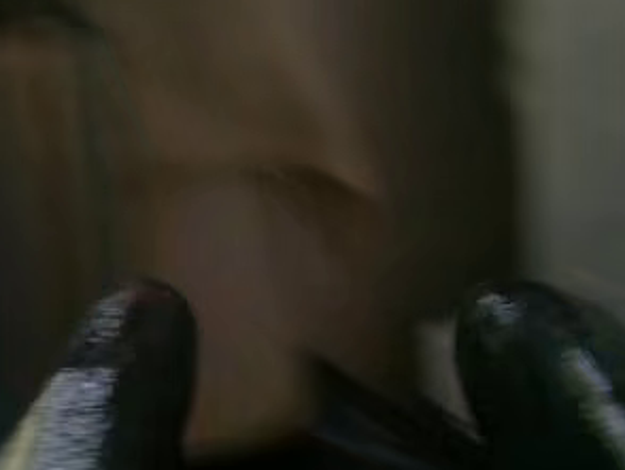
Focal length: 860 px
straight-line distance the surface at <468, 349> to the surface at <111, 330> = 4 cm.
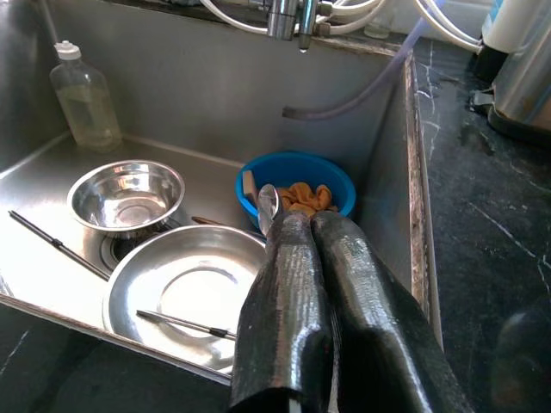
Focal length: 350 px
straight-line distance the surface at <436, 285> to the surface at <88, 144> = 60 cm.
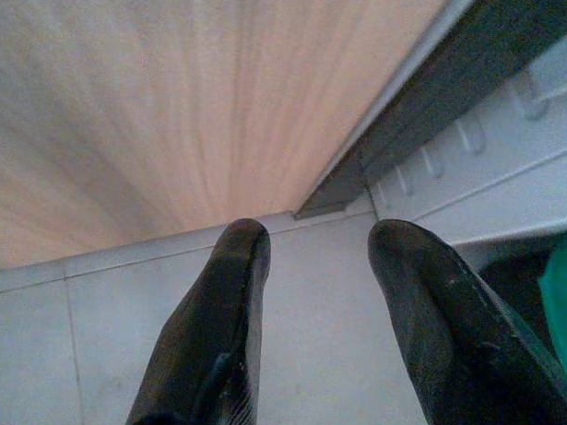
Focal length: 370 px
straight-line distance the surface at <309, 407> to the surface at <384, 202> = 40 cm.
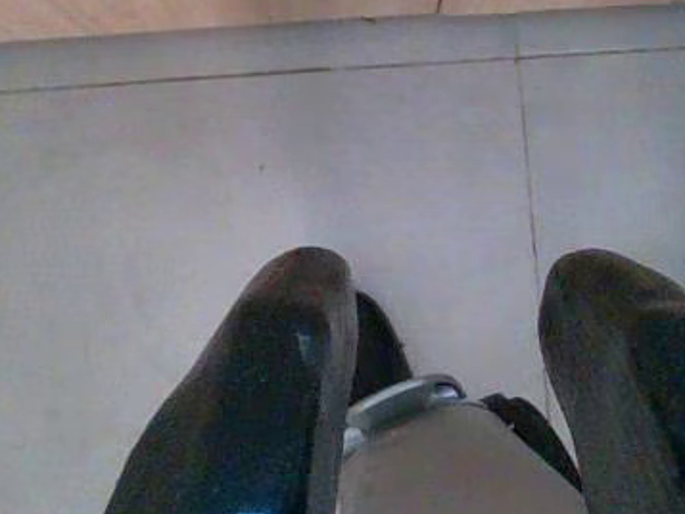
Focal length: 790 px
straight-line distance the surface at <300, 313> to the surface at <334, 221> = 58 cm.
